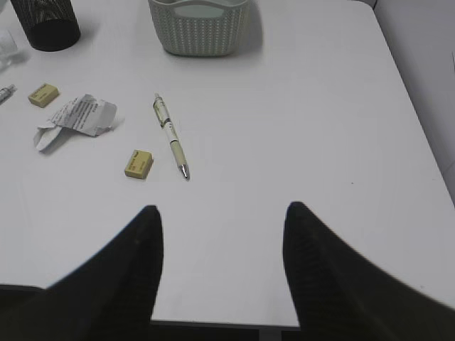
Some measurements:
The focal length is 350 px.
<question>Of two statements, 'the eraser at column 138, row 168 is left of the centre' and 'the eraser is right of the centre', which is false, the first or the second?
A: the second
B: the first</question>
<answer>A</answer>
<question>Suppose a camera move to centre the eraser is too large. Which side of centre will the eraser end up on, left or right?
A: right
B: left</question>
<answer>A</answer>
